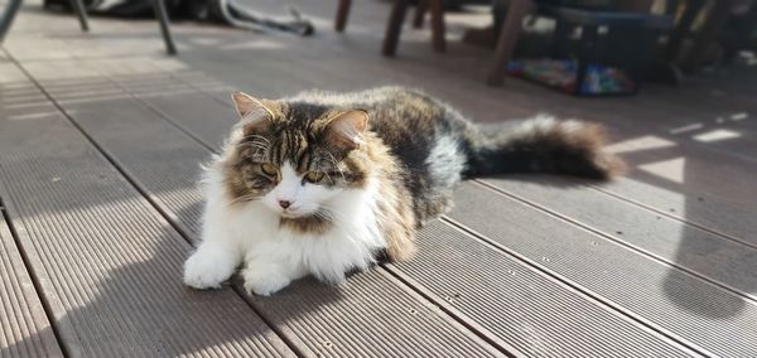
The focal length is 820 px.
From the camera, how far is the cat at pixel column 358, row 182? 0.827 m.
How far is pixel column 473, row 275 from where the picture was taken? 0.867 m.
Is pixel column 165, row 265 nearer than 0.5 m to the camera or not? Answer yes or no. No.
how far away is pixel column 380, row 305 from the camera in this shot 0.803 m.
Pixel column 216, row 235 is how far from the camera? 0.829 m.
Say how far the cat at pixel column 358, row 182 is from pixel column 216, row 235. 0.154 m.
